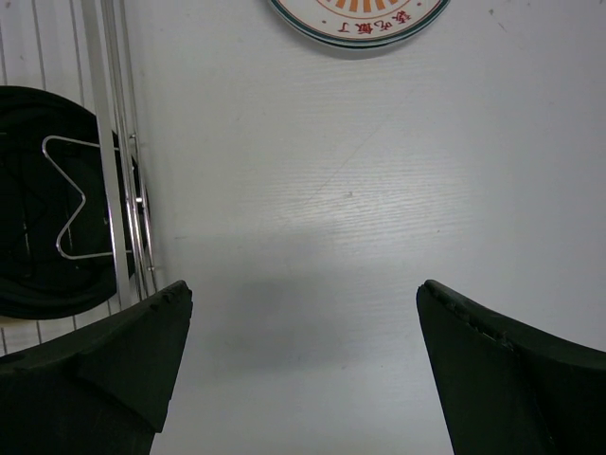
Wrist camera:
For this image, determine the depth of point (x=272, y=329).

around 31.6 centimetres

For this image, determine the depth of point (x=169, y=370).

around 12.4 centimetres

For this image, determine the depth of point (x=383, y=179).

around 31.7 centimetres

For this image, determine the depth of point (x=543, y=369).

around 7.0 centimetres

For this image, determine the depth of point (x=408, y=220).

around 31.7 centimetres

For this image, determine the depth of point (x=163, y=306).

around 12.0 centimetres

